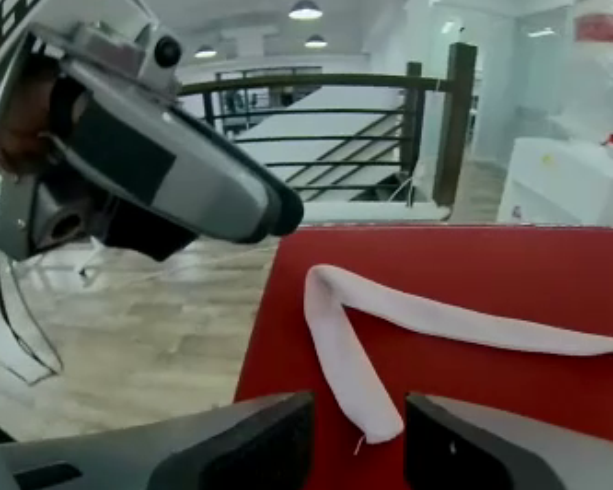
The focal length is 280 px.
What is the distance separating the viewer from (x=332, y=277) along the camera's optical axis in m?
0.204

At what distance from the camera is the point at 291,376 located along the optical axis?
156mm

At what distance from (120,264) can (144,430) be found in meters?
2.105

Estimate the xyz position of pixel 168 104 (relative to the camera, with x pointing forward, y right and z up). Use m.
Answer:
(0.149, -0.082, 0.081)

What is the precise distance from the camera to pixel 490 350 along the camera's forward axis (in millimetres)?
150

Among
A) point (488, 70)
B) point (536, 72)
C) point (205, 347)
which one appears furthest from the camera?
point (488, 70)

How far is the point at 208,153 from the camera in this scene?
0.292ft

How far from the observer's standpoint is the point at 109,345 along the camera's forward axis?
1181mm

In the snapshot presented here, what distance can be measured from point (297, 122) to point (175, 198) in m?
2.597

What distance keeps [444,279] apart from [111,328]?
1.583m

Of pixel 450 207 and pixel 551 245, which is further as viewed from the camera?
pixel 450 207

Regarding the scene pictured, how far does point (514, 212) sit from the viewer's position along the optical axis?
53.2cm

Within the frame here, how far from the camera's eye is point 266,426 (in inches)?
2.99

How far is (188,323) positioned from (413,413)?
4.438 feet

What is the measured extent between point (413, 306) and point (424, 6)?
4.300 m

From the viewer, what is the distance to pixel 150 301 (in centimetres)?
142.3

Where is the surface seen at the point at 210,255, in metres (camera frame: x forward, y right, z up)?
(1.767, -0.611, -0.061)

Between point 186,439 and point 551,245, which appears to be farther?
point 551,245

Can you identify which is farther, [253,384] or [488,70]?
[488,70]

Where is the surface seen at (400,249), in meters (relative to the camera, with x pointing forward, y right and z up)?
(0.267, 0.094, -0.004)

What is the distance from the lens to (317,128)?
8.017 feet

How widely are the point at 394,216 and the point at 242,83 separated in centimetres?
139.5

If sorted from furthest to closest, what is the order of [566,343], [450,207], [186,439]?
[450,207]
[566,343]
[186,439]
